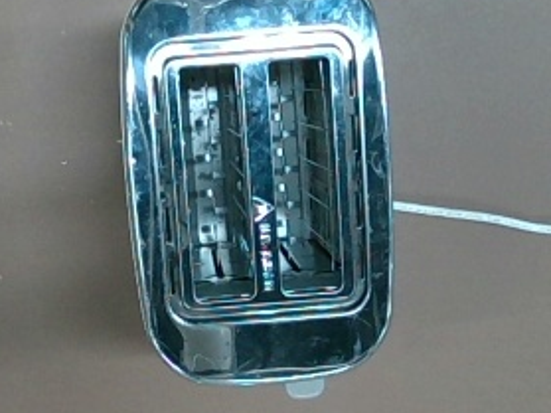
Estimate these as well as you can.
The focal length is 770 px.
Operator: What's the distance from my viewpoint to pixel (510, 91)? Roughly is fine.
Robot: 64 cm
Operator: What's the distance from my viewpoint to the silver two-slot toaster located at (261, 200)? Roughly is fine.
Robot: 45 cm
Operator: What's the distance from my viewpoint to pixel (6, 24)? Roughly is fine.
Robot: 58 cm
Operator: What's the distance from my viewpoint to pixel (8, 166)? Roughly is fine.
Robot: 60 cm
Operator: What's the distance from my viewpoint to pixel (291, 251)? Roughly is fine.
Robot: 55 cm
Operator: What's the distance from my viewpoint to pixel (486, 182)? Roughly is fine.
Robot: 65 cm
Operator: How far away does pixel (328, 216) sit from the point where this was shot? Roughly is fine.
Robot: 50 cm
